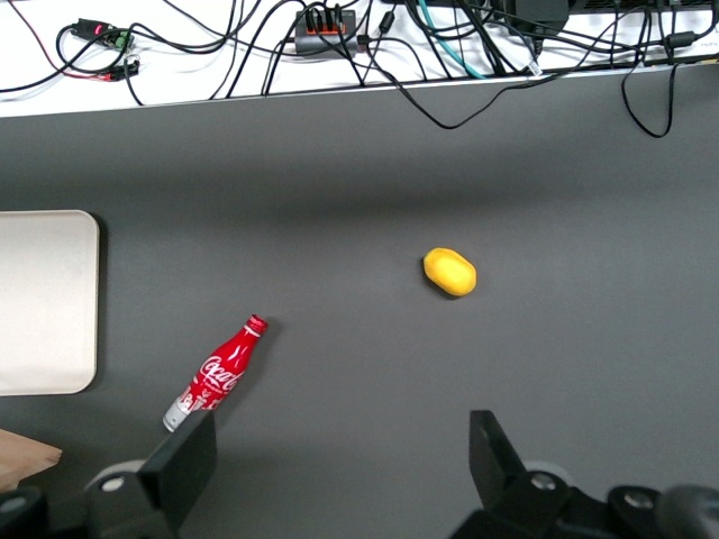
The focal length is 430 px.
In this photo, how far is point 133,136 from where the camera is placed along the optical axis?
662mm

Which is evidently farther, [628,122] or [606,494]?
[628,122]

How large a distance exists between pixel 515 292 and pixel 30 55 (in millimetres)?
837

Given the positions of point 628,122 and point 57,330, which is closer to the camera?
point 57,330

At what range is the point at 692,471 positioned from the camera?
2.101 feet

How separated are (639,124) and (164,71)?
0.757 metres

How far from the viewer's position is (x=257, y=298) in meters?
0.646

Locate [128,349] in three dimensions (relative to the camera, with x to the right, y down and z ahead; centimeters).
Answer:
(-34.9, 11.8, 63.5)

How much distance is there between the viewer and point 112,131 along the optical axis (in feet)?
2.171

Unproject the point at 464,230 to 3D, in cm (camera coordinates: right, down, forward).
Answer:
(15.2, -6.0, 66.2)

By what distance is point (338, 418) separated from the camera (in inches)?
24.97

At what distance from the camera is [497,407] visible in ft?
2.102

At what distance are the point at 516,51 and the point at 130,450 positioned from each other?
0.851 metres

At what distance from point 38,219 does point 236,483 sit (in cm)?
49.2

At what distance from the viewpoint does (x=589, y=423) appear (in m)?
0.642

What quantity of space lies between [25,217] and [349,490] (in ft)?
2.075

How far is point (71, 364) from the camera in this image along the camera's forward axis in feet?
2.067

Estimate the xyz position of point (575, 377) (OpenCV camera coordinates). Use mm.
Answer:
(317, 163, 647)

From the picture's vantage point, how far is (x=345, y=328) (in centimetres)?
64.5

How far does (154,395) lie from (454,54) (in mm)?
697
